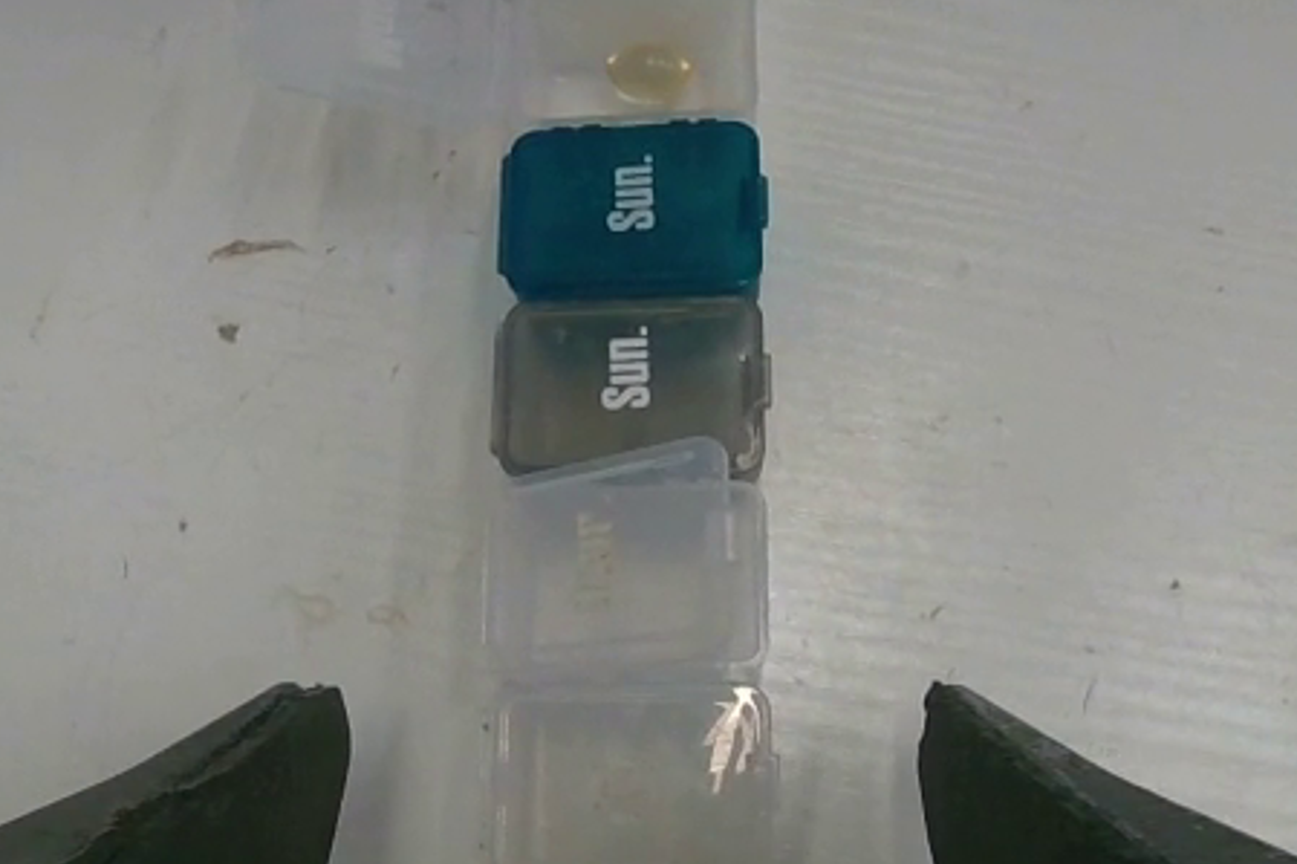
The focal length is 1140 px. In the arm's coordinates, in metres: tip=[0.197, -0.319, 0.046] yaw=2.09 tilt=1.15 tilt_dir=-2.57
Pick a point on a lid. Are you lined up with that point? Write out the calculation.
Lid: pixel (608, 377)
Where the gripper would land if lowered vertically: (644, 738)
Offset right in the image ≈ -0.003 m
Offset up in the image ≈ 0.049 m
Image right, in the arm's axes = (cos(yaw), sin(yaw)) = (cos(2.09), sin(2.09)) = (-0.496, 0.868)
Image up, in the arm's axes = (-sin(yaw), cos(yaw)) = (-0.868, -0.496)
Move = offset right * image right + offset up * image up = -0.003 * (-0.496, 0.868) + 0.049 * (-0.868, -0.496) = (-0.041, -0.027) m
New position = tip + move = (0.197, -0.319) + (-0.041, -0.027) = (0.156, -0.346) m
Distance to move = sqrt((-0.041)^2 + (-0.027)^2) = 0.049 m
Lined up (within 0.02 m)? 0.049 >= 0.02, so no
